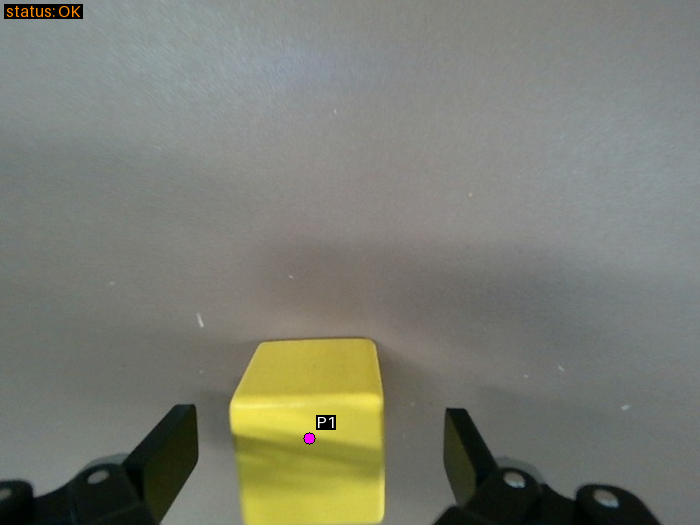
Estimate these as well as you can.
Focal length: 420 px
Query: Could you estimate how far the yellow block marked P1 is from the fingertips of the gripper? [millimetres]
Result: 35 mm from the fingertips.
